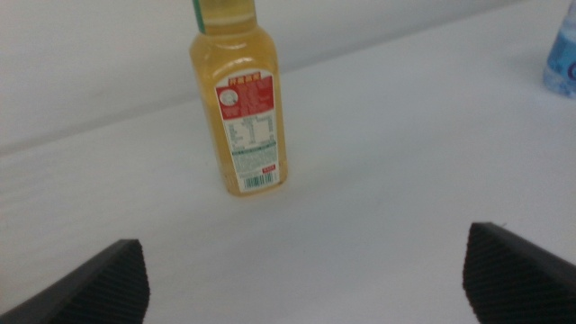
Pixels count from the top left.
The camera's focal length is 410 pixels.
Looking at the gripper, is the bottle @ <232, 49> off to its left or its right?
left

Going 400 millimeters along the direction the fingers point: short of the bottle @ <232, 49> still? (Y/N)
N

